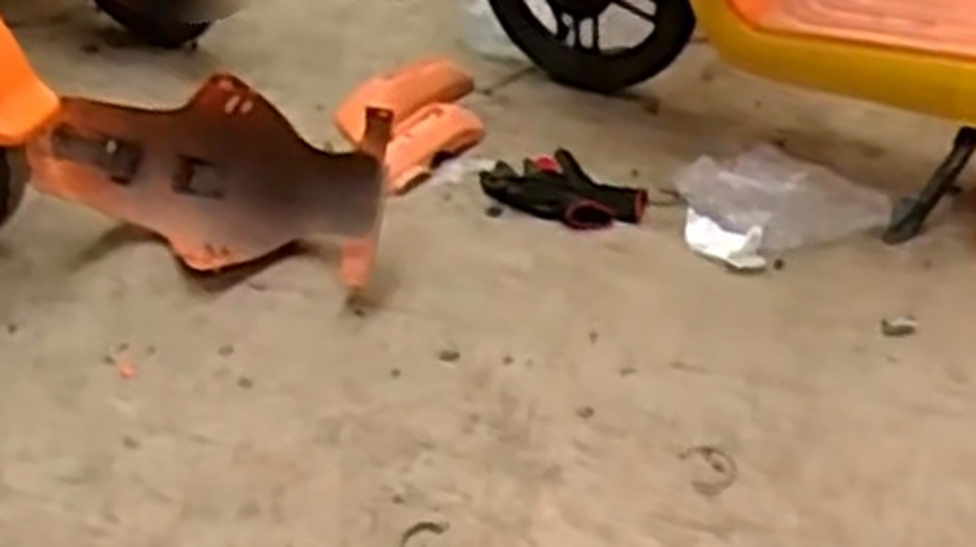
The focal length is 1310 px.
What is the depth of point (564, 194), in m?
1.82
